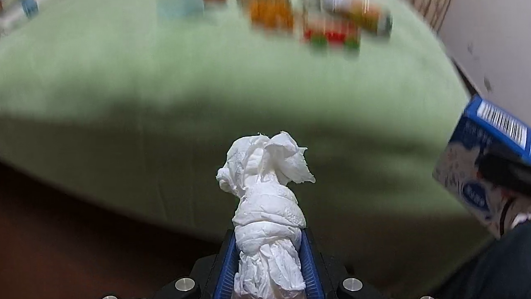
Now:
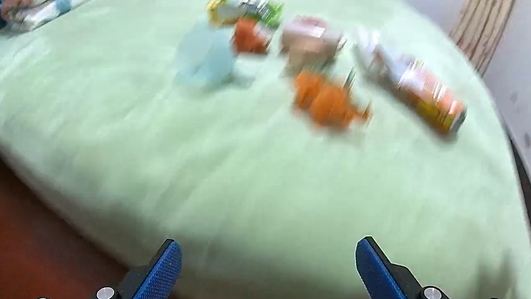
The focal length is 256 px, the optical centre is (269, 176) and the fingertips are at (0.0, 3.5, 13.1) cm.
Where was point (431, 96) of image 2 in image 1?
[358, 8]
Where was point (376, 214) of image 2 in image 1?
[319, 73]
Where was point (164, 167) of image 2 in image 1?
[156, 69]
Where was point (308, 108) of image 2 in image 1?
[262, 20]
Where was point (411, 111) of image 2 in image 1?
[346, 24]
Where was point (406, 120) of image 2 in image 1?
[342, 28]
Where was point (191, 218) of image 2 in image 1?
[182, 94]
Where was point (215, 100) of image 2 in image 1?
[191, 26]
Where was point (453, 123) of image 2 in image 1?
[379, 25]
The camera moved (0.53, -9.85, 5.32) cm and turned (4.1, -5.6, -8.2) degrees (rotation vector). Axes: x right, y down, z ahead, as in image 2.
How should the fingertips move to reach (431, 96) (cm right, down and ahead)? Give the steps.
Same point in image 1: (358, 8)
Lens distortion: too large to triangulate
Depth by eye ~ 21.9 cm
Right of the camera ~ 16.9 cm
Down from the camera ~ -8.4 cm
Offset = (right, down, depth) - fingertips = (16.9, -8.4, 21.9) - (0.0, 3.5, 13.1) = (16.9, -11.9, 8.8) cm
Between the fingers? no
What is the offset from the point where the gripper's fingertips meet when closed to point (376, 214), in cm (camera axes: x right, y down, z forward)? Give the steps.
Same point in image 1: (319, 73)
Lens distortion: too large to triangulate
Depth by eye ~ 16.9 cm
Right of the camera ~ 7.6 cm
Down from the camera ~ 2.7 cm
Offset = (right, down, depth) - fingertips = (7.6, 2.7, 16.9) - (0.0, 3.5, 13.1) = (7.6, -0.8, 3.8) cm
Between the fingers? no
